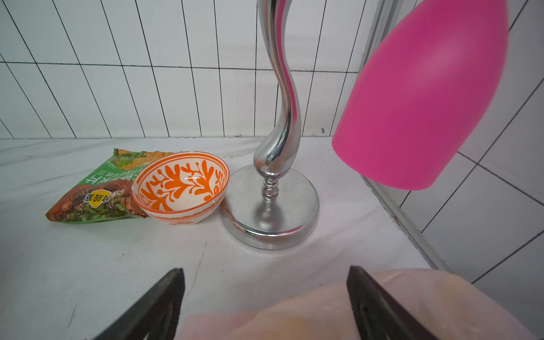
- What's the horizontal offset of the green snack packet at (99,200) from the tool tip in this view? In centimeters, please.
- Best guess: 21.7 cm left.
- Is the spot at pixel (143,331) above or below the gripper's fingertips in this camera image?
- The spot at pixel (143,331) appears below the gripper's fingertips in the camera image.
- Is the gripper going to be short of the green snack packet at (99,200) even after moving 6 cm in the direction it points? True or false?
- true
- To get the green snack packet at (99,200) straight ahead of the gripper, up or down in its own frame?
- Go down.
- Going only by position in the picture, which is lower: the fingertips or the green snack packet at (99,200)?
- In the picture, the fingertips appear lower than the green snack packet at (99,200).
